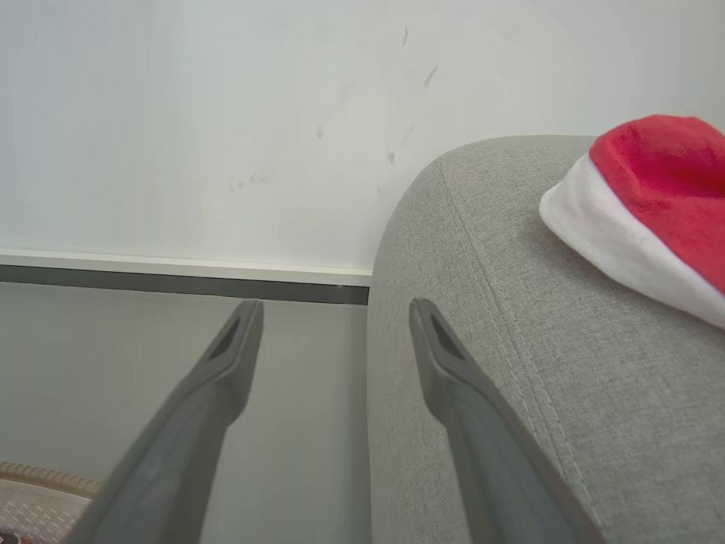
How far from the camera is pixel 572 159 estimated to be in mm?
252

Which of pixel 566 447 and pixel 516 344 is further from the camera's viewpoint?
pixel 516 344

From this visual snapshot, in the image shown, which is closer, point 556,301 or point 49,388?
point 556,301

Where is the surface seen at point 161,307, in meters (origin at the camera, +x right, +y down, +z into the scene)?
(-0.315, 0.054, 0.569)

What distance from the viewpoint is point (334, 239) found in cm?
52.9

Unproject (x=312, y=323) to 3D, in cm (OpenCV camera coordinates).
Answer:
(-7.7, 7.9, 56.7)

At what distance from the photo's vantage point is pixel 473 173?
0.853 ft

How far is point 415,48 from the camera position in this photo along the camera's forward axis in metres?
0.397

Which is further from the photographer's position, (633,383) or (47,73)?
(47,73)

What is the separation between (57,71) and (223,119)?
0.193 metres

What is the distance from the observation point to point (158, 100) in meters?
0.429

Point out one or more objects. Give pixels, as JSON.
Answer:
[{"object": "white band", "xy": [633, 245]}]

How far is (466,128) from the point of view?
44.0 centimetres

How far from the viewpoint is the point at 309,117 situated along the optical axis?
0.437 meters

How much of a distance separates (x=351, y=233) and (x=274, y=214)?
10.8 cm

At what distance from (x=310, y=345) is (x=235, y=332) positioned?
45.1 cm

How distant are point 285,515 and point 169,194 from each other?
421 mm

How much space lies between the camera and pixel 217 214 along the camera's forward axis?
0.512 metres
